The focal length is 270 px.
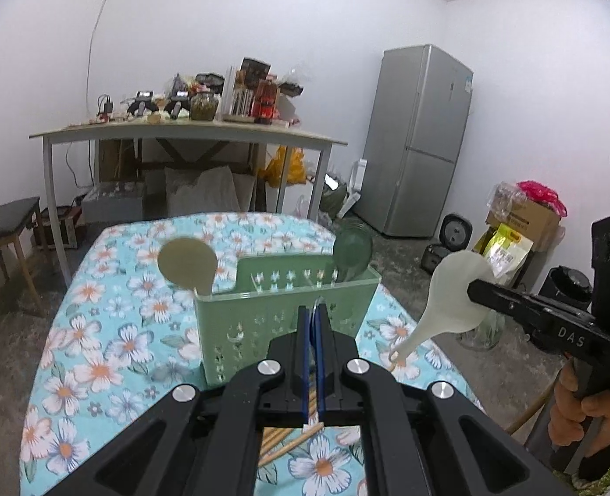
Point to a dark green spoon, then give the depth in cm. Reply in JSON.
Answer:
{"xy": [352, 250], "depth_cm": 28.6}

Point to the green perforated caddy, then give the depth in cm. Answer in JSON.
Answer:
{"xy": [280, 305], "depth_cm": 22.7}

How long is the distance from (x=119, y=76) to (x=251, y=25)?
1.111 m

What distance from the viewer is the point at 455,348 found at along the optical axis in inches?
42.08

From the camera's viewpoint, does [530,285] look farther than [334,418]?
Yes

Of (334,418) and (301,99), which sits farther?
(301,99)

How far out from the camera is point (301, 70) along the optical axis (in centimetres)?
161.3

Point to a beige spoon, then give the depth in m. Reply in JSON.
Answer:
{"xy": [187, 262], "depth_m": 0.229}

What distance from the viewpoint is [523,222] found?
1.277 metres

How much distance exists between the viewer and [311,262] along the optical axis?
30.0 cm

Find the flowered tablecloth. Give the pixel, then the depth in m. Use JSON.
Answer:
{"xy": [101, 340], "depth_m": 0.261}

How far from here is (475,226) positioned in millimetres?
1942

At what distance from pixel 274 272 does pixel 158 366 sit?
0.182m

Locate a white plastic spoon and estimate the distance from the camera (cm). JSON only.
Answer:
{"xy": [453, 297], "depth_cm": 19.8}

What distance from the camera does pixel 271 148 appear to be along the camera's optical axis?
1928 mm

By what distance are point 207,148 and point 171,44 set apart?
38.42 inches

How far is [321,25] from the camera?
5.532 feet

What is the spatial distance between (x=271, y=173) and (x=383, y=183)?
2.985 ft

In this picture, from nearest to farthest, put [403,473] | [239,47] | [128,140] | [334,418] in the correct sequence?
1. [403,473]
2. [334,418]
3. [128,140]
4. [239,47]

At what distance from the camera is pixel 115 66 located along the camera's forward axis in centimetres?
134.7

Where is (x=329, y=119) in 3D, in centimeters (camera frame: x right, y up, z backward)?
(21.5, 111.2, -214.5)

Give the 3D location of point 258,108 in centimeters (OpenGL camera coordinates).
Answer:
(-22.8, 69.0, -119.8)
